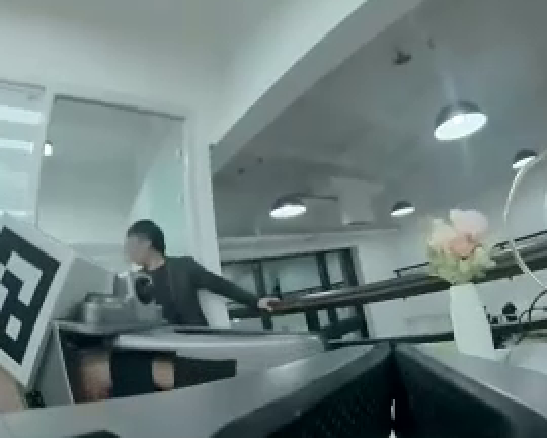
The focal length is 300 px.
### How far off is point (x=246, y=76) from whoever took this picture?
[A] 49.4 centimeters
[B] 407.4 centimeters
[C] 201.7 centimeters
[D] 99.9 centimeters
C

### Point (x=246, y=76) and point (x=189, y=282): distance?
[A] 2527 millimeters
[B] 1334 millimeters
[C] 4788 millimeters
B

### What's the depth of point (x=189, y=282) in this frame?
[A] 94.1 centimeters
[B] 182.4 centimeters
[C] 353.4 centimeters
B

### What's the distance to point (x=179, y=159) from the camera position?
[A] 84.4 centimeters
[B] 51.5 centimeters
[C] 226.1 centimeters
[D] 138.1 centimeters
C

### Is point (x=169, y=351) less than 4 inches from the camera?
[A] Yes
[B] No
B

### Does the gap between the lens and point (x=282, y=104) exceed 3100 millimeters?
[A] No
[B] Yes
A

